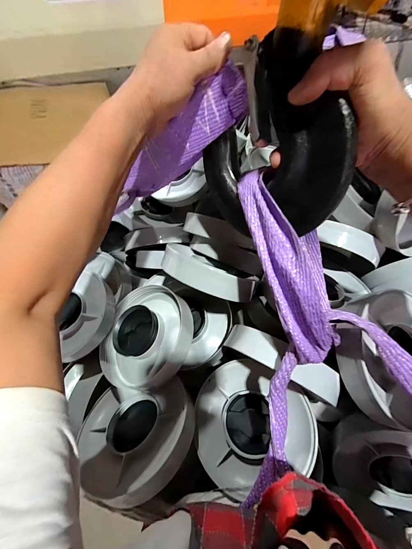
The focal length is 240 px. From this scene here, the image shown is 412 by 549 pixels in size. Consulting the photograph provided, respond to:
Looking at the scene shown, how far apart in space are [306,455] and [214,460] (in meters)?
0.113

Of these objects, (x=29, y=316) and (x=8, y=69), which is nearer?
(x=29, y=316)

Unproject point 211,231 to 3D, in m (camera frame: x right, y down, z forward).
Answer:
(0.009, -0.069, 0.387)

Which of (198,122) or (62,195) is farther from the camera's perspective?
(198,122)

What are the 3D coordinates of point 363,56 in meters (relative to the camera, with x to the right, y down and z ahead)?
(0.103, -0.142, 0.158)

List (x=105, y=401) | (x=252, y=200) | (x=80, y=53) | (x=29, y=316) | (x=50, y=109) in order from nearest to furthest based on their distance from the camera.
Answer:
(x=29, y=316)
(x=252, y=200)
(x=105, y=401)
(x=50, y=109)
(x=80, y=53)

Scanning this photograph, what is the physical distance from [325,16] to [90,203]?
0.223 metres

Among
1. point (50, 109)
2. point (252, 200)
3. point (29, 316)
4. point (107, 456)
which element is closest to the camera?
point (29, 316)

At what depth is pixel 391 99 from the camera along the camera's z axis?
0.561ft

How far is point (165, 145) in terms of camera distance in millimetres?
300

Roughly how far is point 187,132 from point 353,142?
17.5 cm

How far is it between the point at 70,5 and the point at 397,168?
5.836 feet

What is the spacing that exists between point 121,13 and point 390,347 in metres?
1.818

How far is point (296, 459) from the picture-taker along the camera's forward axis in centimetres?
28.5

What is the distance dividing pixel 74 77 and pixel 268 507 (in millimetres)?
1963

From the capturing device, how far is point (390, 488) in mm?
321

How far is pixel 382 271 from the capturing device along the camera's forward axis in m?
0.374

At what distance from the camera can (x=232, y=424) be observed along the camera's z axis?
0.327 metres

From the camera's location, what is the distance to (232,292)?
324 mm

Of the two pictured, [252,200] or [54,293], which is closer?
[54,293]

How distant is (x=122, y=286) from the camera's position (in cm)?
43.1

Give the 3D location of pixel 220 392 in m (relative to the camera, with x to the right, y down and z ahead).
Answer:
(0.021, 0.169, 0.347)

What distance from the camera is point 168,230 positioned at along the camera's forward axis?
48.5 centimetres
